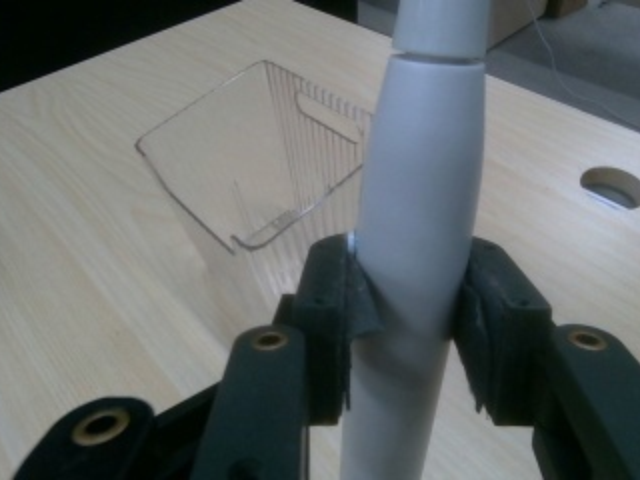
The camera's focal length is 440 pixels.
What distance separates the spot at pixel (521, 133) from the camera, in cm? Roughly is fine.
About 37 cm from the camera.
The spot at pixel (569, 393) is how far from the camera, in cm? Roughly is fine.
Estimated at 6 cm.
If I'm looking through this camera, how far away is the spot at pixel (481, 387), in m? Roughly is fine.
Approximately 0.08 m.
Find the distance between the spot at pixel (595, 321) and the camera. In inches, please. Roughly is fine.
The depth is 10 in.
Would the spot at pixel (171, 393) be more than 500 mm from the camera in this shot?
no
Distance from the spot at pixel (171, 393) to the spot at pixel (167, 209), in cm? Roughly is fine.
16 cm or so.
